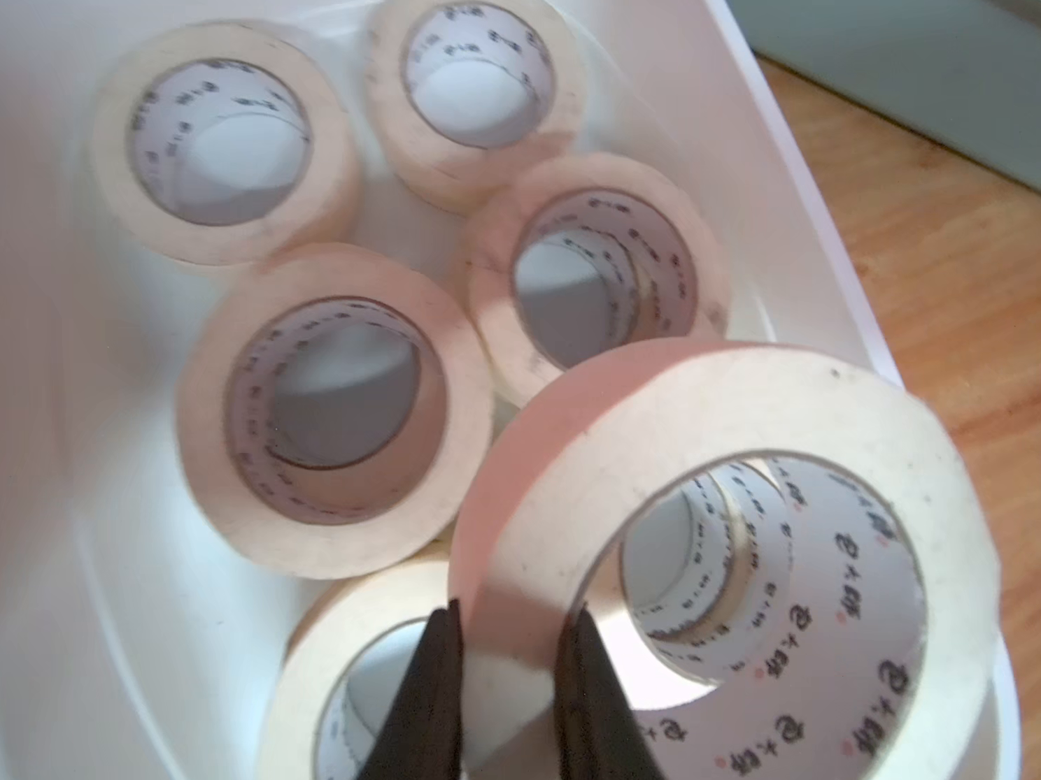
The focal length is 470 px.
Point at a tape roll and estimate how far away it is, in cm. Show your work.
Pixel: (454, 17)
Endpoints: (378, 136), (561, 17)
Apparent span = sqrt((561 - 378)^2 + (136 - 17)^2) = 218 px
Physical span: about 11.5 cm
Depth = focal length * physical span / apparent span = 470 * 11.5 / 218 = 24.8 cm
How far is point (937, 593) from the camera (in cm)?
9.2
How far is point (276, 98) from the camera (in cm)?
23.7
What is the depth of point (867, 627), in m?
0.10
